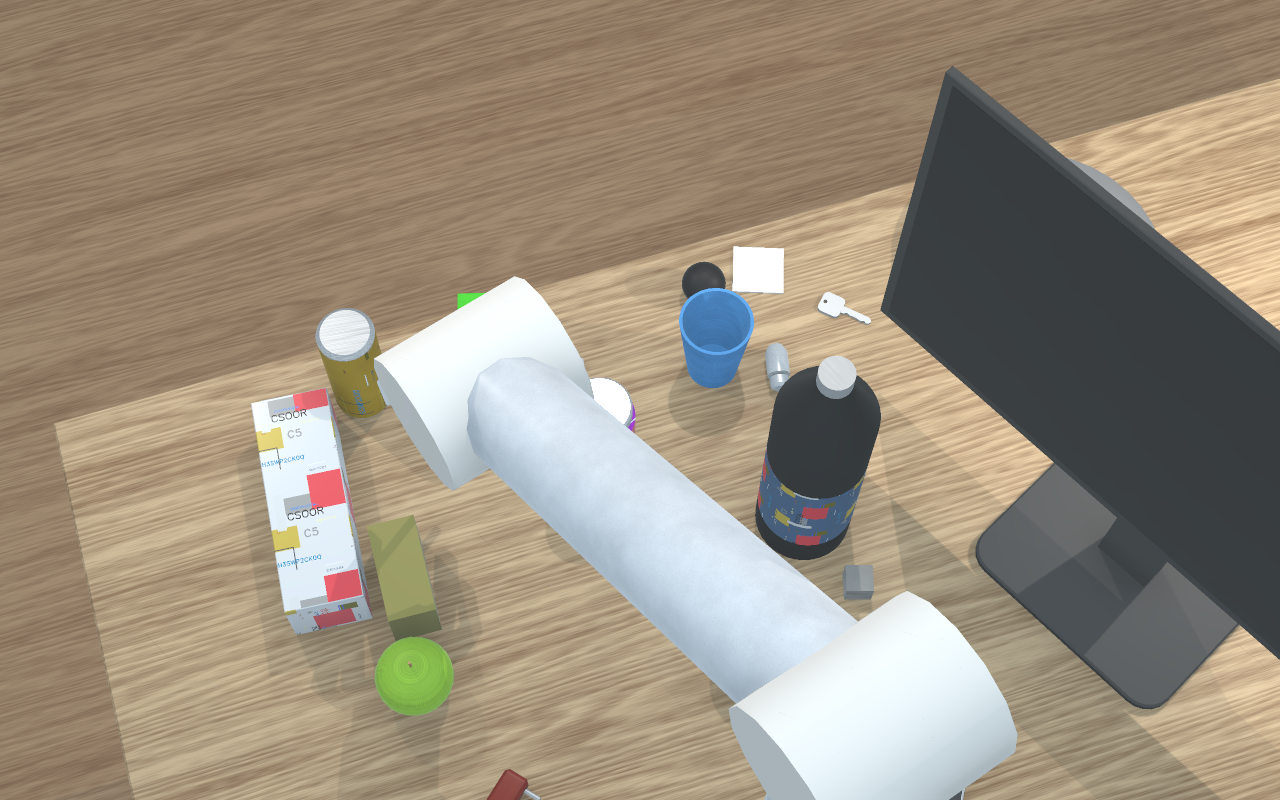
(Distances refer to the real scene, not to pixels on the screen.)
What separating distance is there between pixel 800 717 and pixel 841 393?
0.511 metres

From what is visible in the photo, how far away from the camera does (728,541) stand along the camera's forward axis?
1088 millimetres

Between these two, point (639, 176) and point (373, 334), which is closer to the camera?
point (373, 334)

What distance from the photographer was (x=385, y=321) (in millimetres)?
2538

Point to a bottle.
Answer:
(816, 459)

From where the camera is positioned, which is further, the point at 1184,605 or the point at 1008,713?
the point at 1184,605

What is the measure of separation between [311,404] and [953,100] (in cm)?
66.5

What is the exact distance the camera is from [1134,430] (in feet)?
4.893

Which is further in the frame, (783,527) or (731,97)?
(731,97)

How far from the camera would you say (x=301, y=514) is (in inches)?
65.07

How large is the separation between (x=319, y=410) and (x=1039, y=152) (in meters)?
0.710

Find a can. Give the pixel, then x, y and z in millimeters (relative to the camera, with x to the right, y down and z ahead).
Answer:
(351,361), at (-257, -34, 1648)

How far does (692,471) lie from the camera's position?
174.4cm

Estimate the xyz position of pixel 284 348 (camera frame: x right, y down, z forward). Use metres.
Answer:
(-0.483, -0.070, 2.519)

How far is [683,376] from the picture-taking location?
1785 mm

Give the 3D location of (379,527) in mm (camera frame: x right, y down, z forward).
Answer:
(-233, 114, 1655)

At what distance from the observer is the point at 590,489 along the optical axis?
1.149 metres

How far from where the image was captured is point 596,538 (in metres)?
1.137

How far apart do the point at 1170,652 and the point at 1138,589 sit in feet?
0.208
